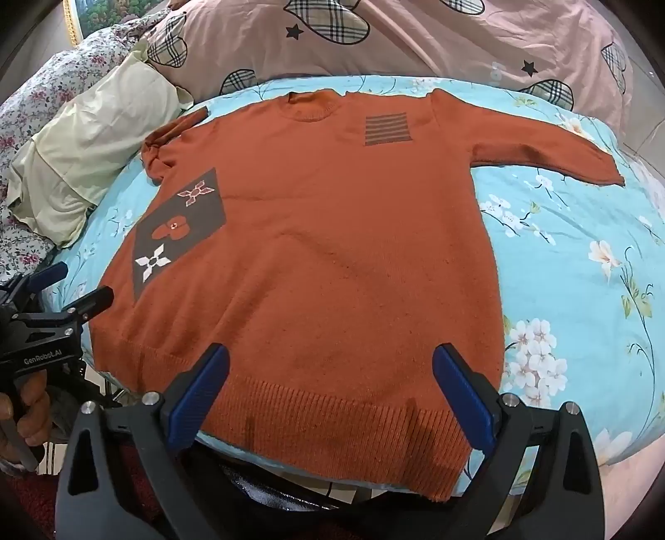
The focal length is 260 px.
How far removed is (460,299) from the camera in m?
0.173

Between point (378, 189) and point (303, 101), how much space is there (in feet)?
1.068

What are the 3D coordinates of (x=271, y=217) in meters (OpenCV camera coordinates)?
(-0.066, -0.063, 0.278)

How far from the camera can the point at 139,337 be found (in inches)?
8.48

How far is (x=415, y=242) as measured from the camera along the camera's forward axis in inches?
8.45

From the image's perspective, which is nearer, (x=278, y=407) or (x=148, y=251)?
(x=278, y=407)

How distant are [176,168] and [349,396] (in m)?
0.475

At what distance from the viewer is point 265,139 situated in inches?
15.00

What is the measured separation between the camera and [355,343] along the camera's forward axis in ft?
0.574

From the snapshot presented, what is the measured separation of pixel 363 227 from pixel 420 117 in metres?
0.250

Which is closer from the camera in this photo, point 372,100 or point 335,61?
point 372,100

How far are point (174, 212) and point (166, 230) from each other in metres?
0.036

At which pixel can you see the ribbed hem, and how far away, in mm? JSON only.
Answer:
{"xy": [332, 416], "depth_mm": 147}

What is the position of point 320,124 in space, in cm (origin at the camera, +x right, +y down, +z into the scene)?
(-1.5, -25.4, 38.1)

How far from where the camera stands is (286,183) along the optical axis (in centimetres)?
31.0

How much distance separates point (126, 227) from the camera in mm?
334

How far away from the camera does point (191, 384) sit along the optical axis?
77 mm
